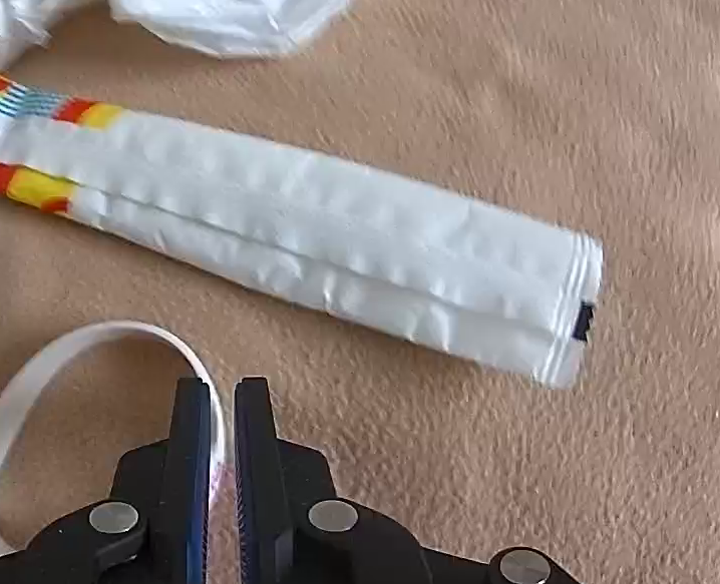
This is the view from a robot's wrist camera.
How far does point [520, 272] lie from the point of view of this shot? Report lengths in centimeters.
approximately 13.7 centimeters
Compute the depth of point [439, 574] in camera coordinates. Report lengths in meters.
approximately 0.078 meters
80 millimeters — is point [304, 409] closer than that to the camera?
no
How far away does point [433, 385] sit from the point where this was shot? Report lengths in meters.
approximately 0.141 meters
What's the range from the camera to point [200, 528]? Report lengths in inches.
approximately 3.1 inches
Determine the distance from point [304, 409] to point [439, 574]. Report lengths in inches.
approximately 2.7 inches
